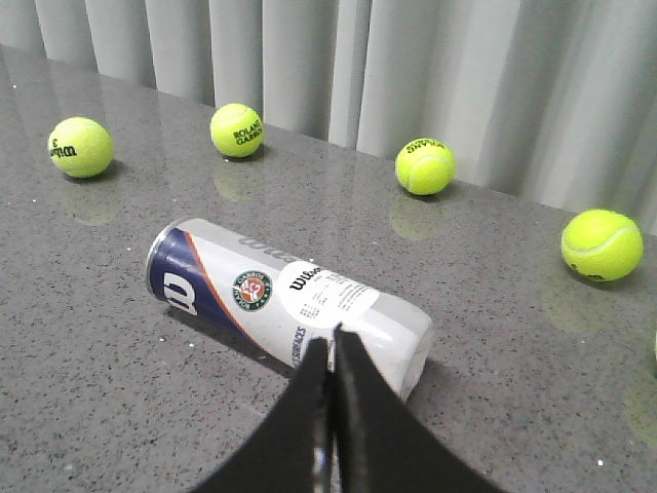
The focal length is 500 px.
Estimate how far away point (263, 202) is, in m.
0.571
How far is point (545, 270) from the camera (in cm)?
49.9
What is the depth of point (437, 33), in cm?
61.1
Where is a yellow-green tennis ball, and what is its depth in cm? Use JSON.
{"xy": [601, 240], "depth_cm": 45.7}
